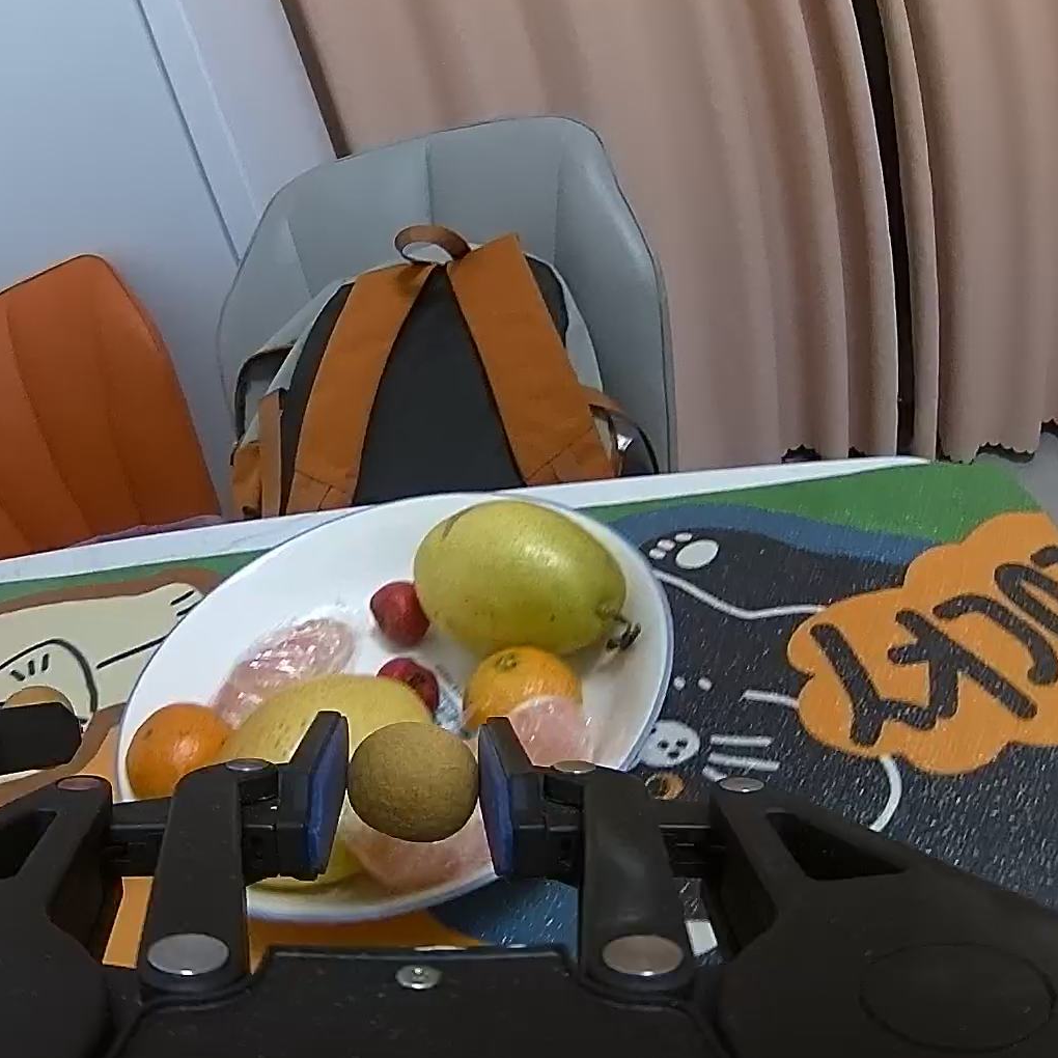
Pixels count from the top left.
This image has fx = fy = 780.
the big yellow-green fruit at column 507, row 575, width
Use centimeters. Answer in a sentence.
The real width of the big yellow-green fruit at column 507, row 575 is roughly 4.9 cm.
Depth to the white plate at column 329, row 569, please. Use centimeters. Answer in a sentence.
The white plate at column 329, row 569 sits 34.1 cm from the camera.
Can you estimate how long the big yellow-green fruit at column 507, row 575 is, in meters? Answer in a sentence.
The actual length of the big yellow-green fruit at column 507, row 575 is close to 0.076 m.
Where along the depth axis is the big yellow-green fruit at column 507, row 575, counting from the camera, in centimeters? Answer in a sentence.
From the viewpoint of this photo, the big yellow-green fruit at column 507, row 575 is 25.3 cm away.
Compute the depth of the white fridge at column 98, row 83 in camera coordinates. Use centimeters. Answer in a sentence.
Seen from the camera, the white fridge at column 98, row 83 lies at a depth of 83.2 cm.
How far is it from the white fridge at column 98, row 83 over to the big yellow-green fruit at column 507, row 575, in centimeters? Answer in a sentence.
The white fridge at column 98, row 83 and the big yellow-green fruit at column 507, row 575 are 96.7 cm apart.
